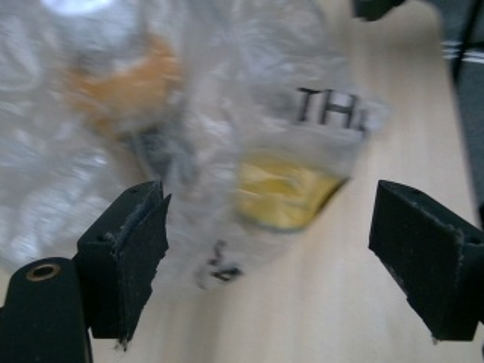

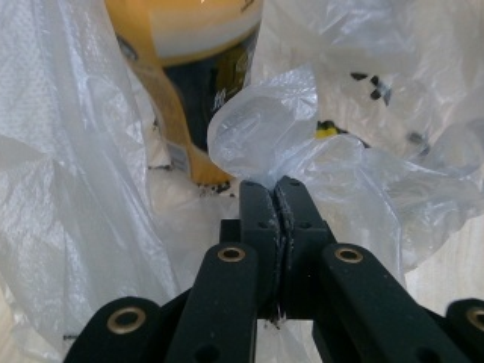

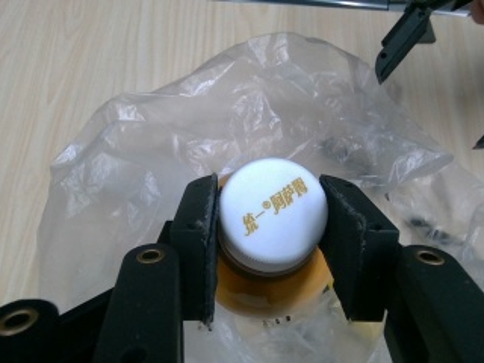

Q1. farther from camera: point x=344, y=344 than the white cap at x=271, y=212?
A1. Yes.

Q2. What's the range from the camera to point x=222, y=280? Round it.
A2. 0.09m.

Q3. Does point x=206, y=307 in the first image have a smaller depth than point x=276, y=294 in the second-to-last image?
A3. No.

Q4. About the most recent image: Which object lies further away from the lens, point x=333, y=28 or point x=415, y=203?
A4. Point x=333, y=28.

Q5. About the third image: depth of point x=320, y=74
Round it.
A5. 0.23m.

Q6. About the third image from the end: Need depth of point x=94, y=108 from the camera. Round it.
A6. 0.15m.

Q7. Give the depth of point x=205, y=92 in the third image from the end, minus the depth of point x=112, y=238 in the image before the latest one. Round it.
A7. 0.10m.

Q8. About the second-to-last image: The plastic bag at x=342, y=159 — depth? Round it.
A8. 0.12m.

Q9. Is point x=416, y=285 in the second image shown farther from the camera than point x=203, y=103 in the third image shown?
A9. No.

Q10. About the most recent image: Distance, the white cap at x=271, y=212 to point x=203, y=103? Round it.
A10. 0.16m.

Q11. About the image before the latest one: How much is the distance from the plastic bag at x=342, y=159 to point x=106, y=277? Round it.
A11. 0.14m.

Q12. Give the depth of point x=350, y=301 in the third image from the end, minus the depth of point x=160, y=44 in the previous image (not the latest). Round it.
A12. 0.12m.

